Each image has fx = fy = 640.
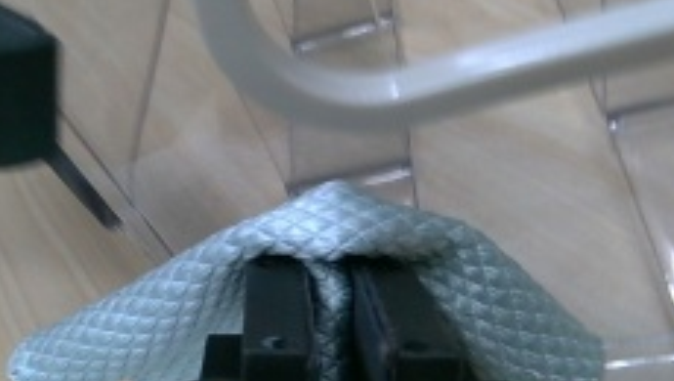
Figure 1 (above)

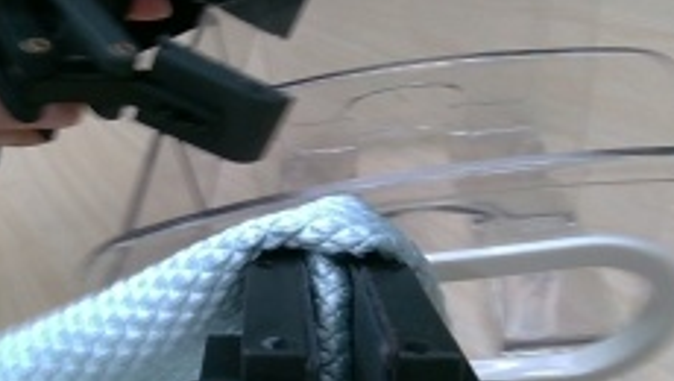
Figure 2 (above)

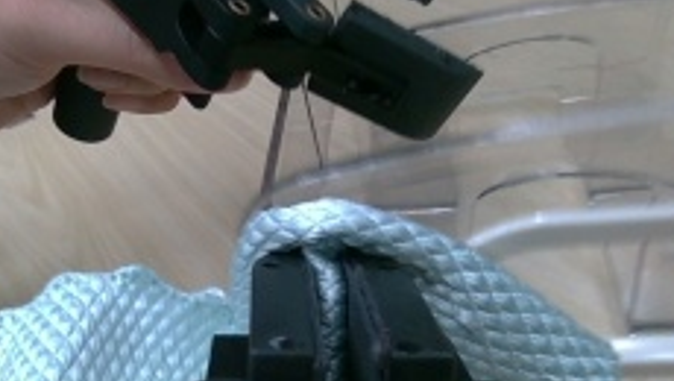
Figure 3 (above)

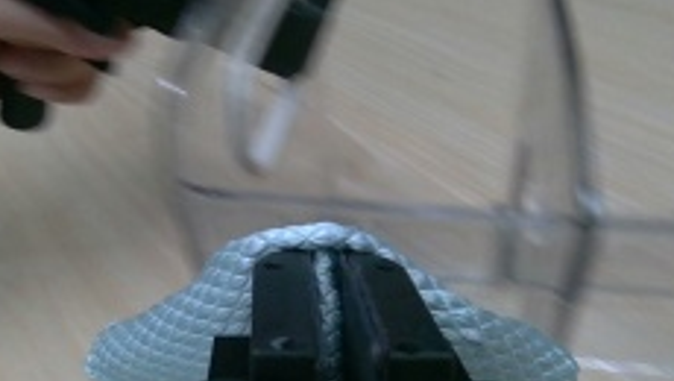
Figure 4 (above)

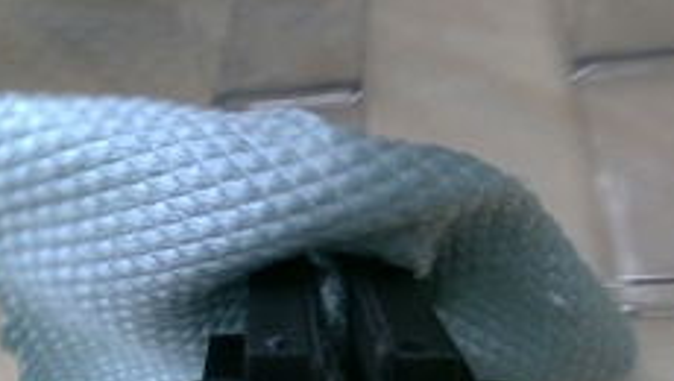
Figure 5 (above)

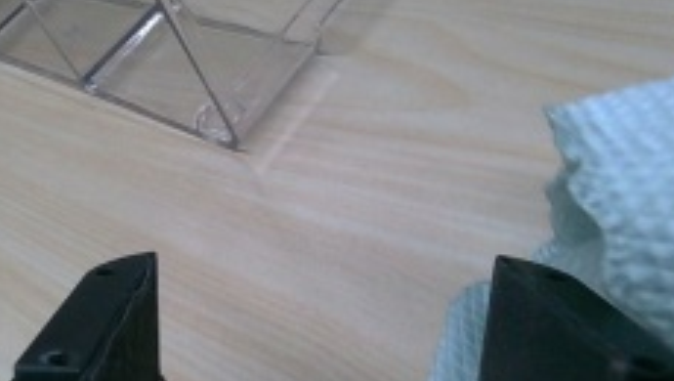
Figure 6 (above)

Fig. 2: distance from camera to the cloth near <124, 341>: 8.8 centimeters
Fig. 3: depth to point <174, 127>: 40.1 centimeters
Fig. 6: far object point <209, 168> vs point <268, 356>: point <209, 168>
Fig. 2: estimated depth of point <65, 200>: 37.5 centimeters
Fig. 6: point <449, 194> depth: 16.6 centimeters
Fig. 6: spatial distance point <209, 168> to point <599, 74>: 11.1 centimeters
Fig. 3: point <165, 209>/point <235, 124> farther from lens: point <235, 124>
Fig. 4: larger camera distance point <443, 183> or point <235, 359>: point <443, 183>
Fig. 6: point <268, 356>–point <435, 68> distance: 9.9 centimeters
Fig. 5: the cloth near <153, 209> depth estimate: 8.7 centimeters
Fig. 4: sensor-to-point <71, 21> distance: 20.6 centimeters
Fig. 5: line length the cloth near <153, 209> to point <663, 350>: 10.9 centimeters
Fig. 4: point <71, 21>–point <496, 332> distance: 17.2 centimeters
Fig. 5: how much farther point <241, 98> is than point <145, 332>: 11.1 centimeters
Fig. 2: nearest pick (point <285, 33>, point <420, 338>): point <420, 338>
